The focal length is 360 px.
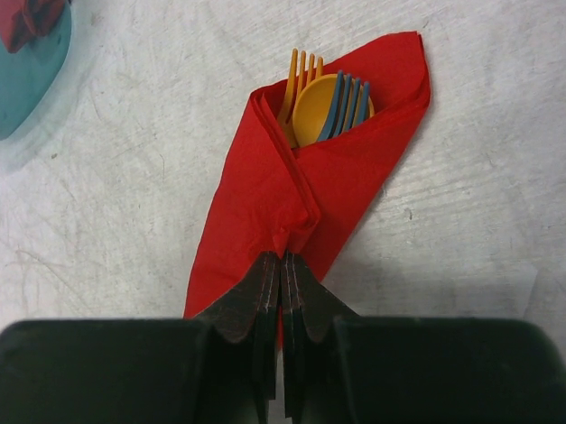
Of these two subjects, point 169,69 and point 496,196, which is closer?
point 496,196

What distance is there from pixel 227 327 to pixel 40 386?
0.044m

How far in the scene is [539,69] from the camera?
0.135m

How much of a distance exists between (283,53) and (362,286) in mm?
133

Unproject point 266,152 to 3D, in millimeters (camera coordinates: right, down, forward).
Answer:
(-8, -29, 170)

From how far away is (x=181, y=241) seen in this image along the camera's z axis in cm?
23.9

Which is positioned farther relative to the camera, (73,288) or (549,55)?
(73,288)

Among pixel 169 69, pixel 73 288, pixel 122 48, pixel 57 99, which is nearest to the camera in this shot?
pixel 169 69

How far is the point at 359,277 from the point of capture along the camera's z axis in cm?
17.3

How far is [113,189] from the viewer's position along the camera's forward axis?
28.2 cm

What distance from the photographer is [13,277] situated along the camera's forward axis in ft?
1.248

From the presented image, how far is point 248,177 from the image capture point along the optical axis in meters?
0.175

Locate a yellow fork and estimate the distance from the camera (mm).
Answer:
(301,73), 177 mm

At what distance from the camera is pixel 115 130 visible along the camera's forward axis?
0.925 ft

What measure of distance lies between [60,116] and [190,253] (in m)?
0.212

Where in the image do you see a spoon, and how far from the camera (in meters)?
(311,114), 0.174 meters

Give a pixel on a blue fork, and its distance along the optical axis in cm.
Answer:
(348, 103), 16.3 cm

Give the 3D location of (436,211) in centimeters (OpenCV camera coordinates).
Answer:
(6.7, 0.0, 15.4)

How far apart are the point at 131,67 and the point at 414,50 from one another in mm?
214

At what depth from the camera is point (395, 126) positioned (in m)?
0.155
